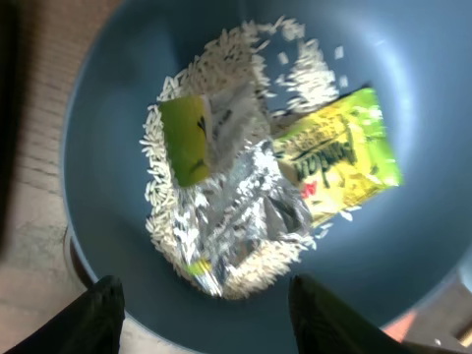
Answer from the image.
Prompt: How far across, left or right, is the rice at pixel (229, 63) from the jaws (centimetres)?
Response: 1.2 cm right

Prompt: Is the rice at pixel (229, 63) still farther away than 5 cm along the line the tool tip is pointing? True or false?
Response: true

